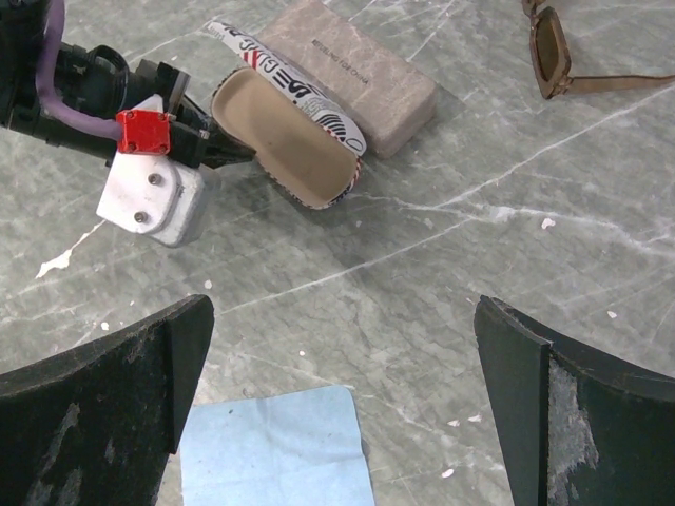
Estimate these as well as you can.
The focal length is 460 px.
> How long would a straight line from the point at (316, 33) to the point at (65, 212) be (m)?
about 0.280 m
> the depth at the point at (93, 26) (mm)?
about 497 mm
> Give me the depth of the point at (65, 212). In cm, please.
about 43.2 cm
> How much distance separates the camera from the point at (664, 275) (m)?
about 0.300 m
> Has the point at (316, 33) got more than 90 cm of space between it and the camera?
no
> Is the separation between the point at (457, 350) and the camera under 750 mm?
yes
